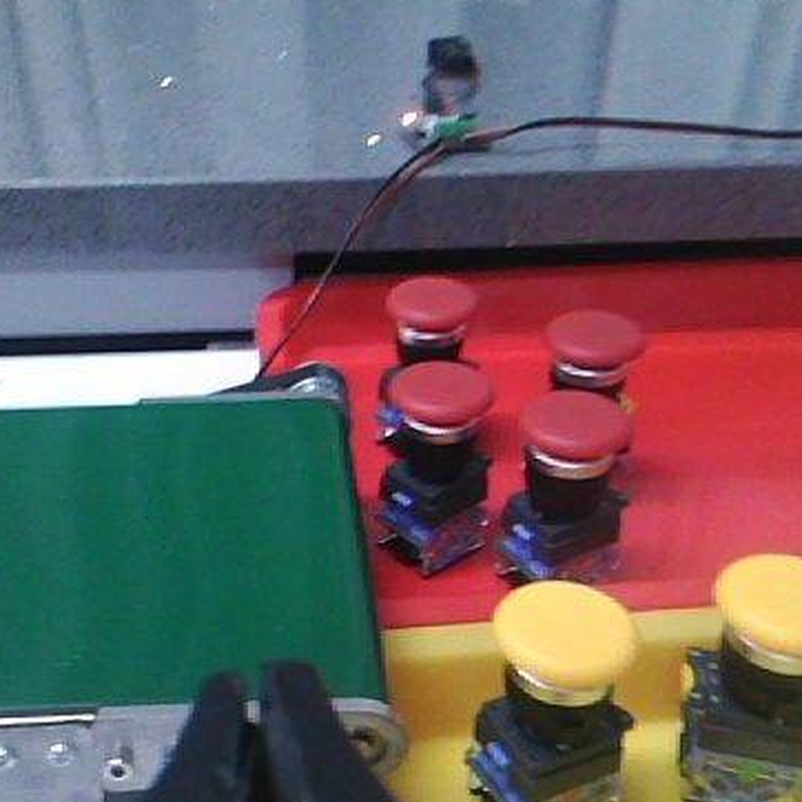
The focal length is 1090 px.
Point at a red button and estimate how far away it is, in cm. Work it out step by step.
Location: (439, 393)
Opposite edges: (388, 394), (492, 394)
Size in the image = 492 - 388 = 104 px
Actual size ~ 3.7 cm
Distance = focal length * actual size / size in the image = 1090 * 3.7 / 104 = 38.8 cm
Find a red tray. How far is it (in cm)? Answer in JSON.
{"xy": [798, 382], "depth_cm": 53.1}
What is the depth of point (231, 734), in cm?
9.7
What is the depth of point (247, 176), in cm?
52.4
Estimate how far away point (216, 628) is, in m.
0.307
